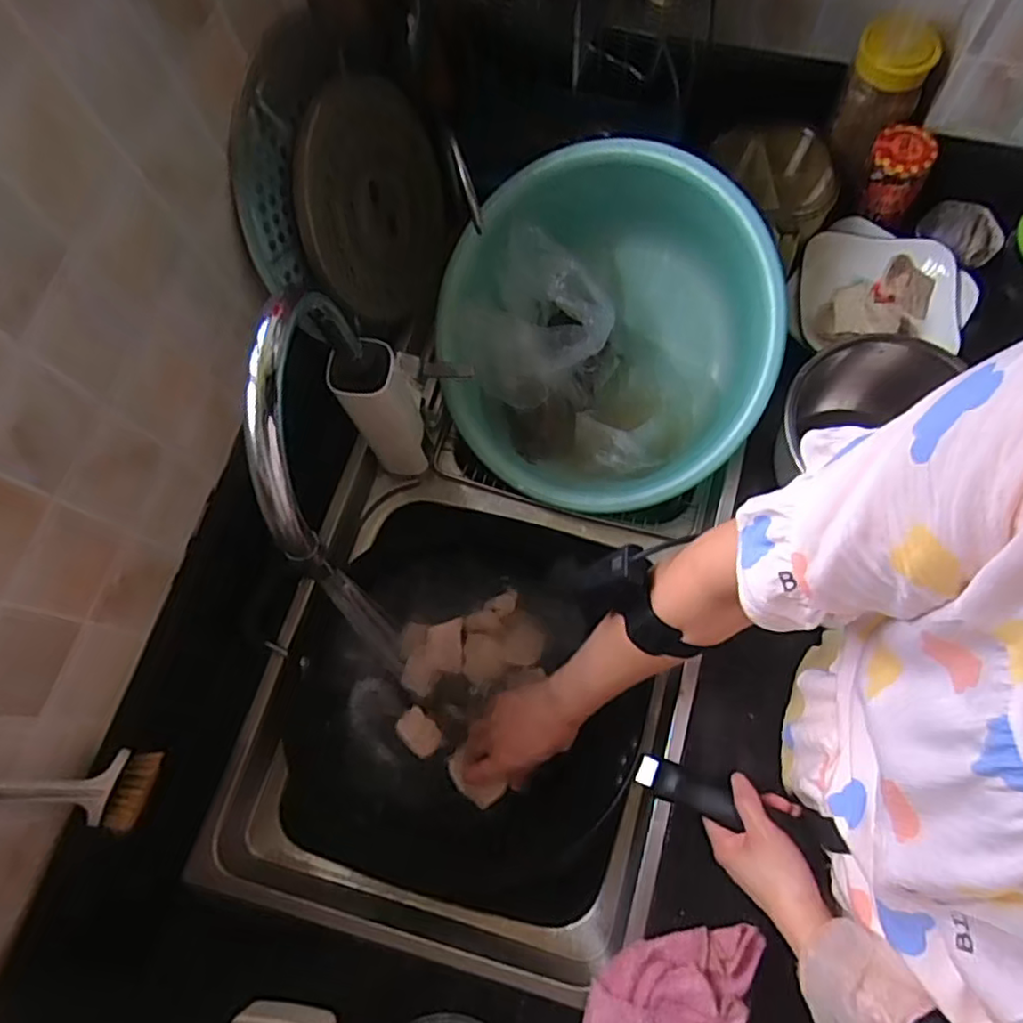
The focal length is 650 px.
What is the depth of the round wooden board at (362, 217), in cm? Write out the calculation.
Edges: (351, 72), (388, 332)
Physical size ≈ 28.1 cm
Apparent size = √((388 − 351)² + (332 − 72)²) = 263 px
Depth = focal length × physical size / apparent size = 650 × 28.1 / 263 = 69.4 cm
